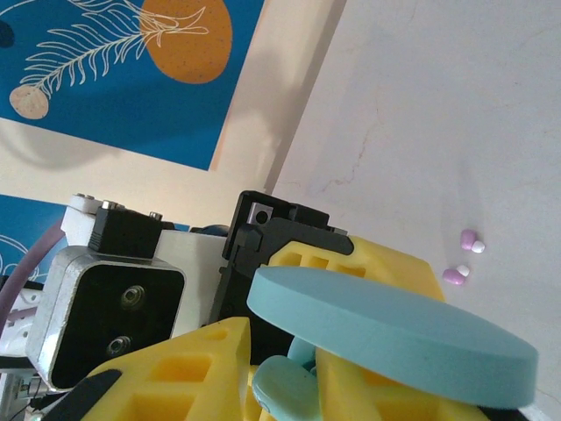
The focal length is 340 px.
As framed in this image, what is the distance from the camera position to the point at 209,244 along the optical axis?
15.5cm

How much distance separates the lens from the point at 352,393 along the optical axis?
57mm

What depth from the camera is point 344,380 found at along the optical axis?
0.061 metres

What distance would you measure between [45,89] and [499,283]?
0.662m

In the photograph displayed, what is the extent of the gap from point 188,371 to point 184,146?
0.625 meters

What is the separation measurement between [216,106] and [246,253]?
1.861 feet

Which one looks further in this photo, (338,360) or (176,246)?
(176,246)

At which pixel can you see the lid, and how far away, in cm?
(394, 329), 5.5 cm

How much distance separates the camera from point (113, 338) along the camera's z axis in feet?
0.380

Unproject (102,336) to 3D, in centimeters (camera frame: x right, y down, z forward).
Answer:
(-5.8, 4.2, 11.3)

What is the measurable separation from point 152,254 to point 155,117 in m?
0.540

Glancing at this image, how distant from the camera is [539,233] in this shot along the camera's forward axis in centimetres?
31.5

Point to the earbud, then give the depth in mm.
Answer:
(294, 399), 86 mm

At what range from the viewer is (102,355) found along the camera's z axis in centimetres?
11.4

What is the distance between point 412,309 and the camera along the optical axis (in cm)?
6.9

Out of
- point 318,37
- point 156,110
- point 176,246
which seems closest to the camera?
point 176,246

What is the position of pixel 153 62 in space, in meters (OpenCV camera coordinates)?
(-0.210, -0.248, 0.579)

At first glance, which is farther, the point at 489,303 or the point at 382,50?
the point at 382,50

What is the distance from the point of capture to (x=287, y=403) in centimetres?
8.5
